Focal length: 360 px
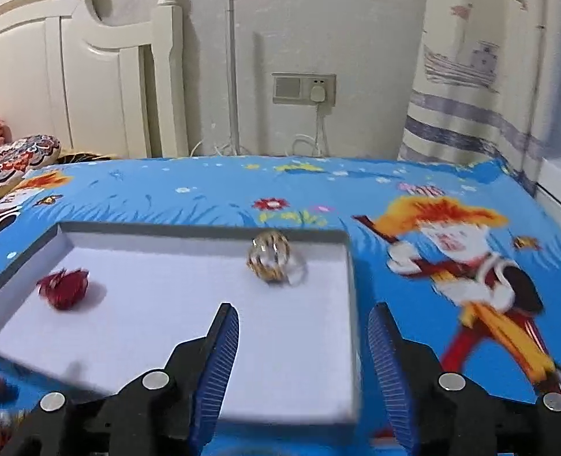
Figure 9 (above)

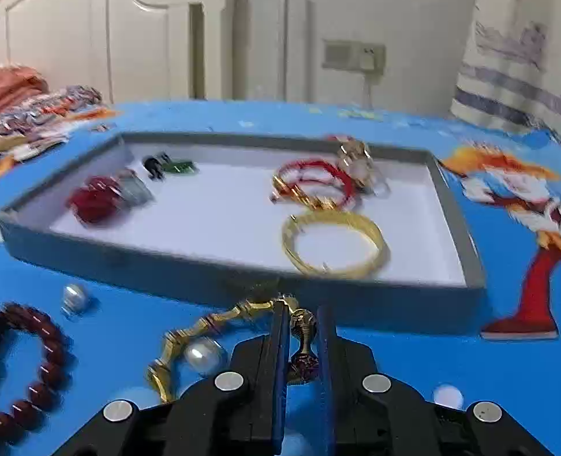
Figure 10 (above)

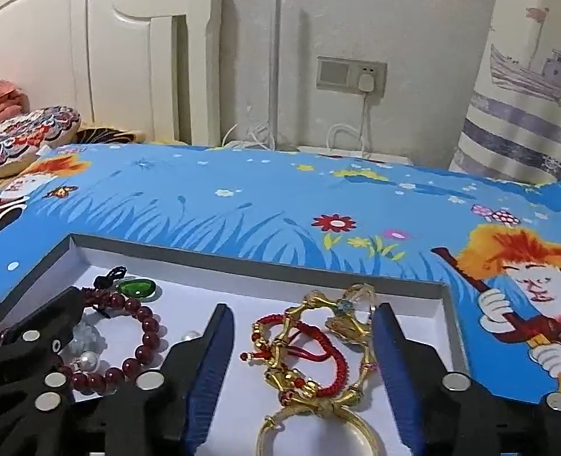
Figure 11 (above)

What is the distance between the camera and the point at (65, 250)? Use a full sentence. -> The distance from the camera to the point at (65, 250) is 25.1 cm.
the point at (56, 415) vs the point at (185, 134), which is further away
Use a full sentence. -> For the point at (56, 415) versus the point at (185, 134), the deeper object is the point at (185, 134).
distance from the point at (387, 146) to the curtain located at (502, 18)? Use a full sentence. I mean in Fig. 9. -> The direct distance between the point at (387, 146) and the curtain located at (502, 18) works out to 52.5 cm.
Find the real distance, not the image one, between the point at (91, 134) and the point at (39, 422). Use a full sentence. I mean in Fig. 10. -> The straight-line distance between the point at (91, 134) and the point at (39, 422) is 41.2 cm.
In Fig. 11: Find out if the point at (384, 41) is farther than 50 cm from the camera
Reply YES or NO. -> YES.
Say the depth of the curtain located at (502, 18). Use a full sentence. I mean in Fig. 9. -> The estimated depth of the curtain located at (502, 18) from the camera is 49.0 cm.
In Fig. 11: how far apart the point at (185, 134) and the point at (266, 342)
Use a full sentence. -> distance from the point at (185, 134) to the point at (266, 342) is roughly 89.4 cm
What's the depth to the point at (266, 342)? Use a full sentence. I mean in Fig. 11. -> Seen from the camera, the point at (266, 342) lies at a depth of 20.4 cm.
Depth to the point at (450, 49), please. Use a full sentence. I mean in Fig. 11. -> The range from the camera to the point at (450, 49) is 73.5 cm.
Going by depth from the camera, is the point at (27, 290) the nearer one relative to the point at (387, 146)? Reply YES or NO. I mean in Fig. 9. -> YES.
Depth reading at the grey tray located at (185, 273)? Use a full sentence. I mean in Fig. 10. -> The grey tray located at (185, 273) sits 15.9 cm from the camera.
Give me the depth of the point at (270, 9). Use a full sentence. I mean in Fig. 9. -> Measured from the camera, the point at (270, 9) is 83.8 cm away.
